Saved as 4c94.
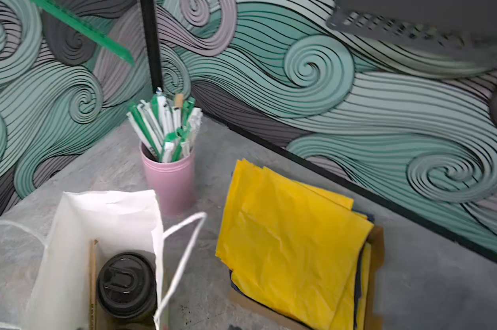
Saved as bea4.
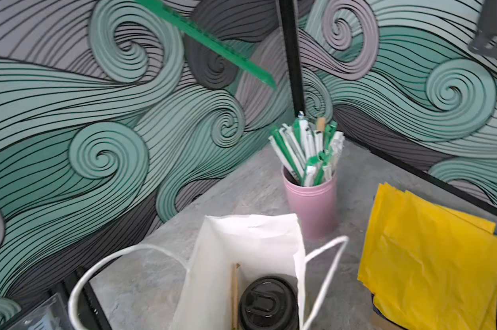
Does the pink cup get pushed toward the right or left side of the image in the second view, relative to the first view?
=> right
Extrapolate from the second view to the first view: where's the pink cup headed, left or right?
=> left
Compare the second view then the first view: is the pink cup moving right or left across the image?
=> left
